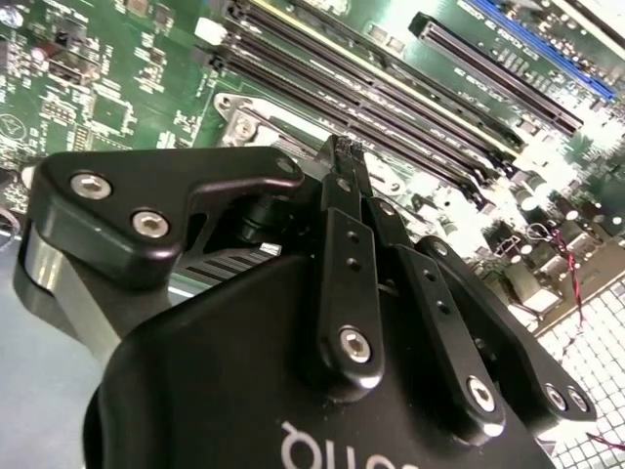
Is pixel x=558, y=105 nearer than 13 cm to the camera or not?

No.

i need the depth for pixel x=520, y=379

Estimated at 9.4 cm.

Estimate how far from the lens pixel x=604, y=77 is.

About 13.9 cm from the camera.

How far away does pixel x=113, y=18 sit from the point where this was shot?

About 15.3 cm.

